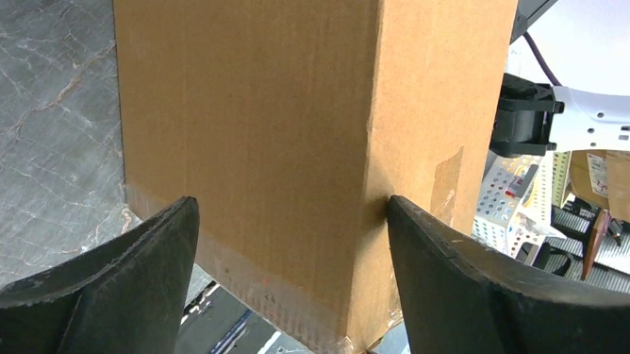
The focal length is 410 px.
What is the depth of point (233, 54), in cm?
16.2
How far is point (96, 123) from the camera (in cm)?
25.6
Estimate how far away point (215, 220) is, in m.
0.196
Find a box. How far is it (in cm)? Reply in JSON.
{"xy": [313, 40], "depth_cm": 13.3}
